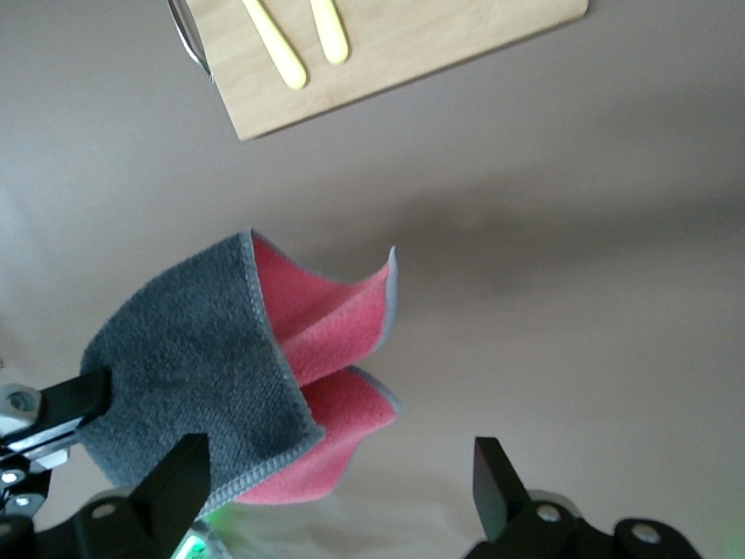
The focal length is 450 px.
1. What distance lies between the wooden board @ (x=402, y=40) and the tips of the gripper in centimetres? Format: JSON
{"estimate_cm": 34.1}
